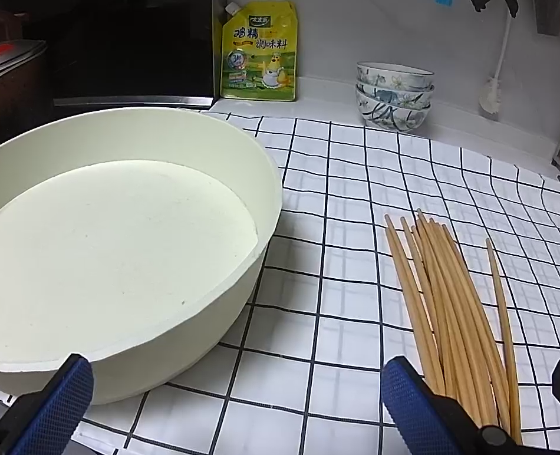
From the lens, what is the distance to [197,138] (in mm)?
325

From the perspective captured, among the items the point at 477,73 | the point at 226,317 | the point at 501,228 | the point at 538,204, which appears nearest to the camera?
the point at 226,317

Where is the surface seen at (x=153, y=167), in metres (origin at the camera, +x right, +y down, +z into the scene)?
(-0.125, -0.062, 0.342)

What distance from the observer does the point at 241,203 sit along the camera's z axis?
30.6cm

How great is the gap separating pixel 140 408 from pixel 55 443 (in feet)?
0.402

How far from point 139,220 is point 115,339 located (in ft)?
0.376

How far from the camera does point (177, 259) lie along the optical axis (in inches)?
9.86

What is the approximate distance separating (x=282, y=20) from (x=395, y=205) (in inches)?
14.79

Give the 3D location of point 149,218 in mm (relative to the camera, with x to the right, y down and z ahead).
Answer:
(-106, -8, 282)

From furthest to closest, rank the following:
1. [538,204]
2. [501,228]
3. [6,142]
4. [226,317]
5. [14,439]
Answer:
[538,204] → [501,228] → [6,142] → [226,317] → [14,439]

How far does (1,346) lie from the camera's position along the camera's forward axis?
0.562 feet

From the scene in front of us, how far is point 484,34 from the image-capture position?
483mm

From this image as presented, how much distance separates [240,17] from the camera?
53.0cm

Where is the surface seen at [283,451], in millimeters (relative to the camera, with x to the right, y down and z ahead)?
(5, 120, 168)

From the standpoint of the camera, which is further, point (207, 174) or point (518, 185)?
point (518, 185)

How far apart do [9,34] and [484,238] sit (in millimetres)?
611

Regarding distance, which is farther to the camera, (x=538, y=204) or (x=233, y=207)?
(x=538, y=204)

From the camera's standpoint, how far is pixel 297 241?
1.022 feet

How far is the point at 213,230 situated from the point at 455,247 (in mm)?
226

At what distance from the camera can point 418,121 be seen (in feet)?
1.598

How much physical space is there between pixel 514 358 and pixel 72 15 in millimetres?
757

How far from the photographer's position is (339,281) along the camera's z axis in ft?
0.920

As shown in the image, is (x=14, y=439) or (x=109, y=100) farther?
(x=109, y=100)
